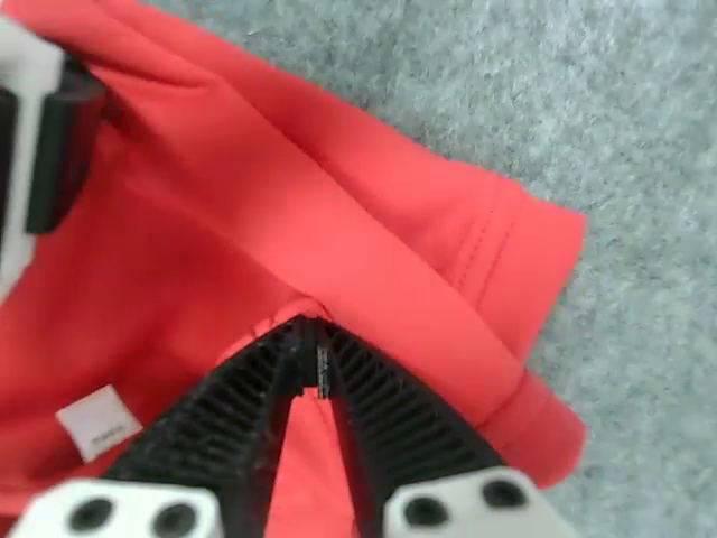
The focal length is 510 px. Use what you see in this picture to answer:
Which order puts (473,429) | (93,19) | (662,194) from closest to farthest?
(473,429) → (93,19) → (662,194)

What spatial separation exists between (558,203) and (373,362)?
0.265 ft

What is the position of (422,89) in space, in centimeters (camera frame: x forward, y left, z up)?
(14.3, -2.0, 4.8)

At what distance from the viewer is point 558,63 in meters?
0.141

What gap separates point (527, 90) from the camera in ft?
0.470

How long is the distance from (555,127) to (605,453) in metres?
0.116

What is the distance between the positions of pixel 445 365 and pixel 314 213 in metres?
0.055

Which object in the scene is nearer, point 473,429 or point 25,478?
point 473,429

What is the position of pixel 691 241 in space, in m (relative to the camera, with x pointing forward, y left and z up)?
(0.157, -0.104, 0.006)

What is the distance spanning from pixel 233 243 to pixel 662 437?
0.526 feet

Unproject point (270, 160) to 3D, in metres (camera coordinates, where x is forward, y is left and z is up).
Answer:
(0.136, 0.022, 0.027)

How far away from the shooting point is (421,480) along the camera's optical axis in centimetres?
8.2

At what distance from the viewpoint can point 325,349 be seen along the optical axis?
4.74 inches

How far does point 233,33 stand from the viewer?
0.136 meters

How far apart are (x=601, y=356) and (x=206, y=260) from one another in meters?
0.130

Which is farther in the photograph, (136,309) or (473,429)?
(136,309)

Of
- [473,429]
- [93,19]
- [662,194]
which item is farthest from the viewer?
[662,194]

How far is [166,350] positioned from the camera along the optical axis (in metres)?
0.159

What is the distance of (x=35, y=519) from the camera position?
0.069 meters

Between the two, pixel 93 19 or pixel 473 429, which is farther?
pixel 93 19

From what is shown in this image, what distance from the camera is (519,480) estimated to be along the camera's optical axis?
0.079 meters

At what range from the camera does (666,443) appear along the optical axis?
0.586ft

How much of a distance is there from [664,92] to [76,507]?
0.550 ft
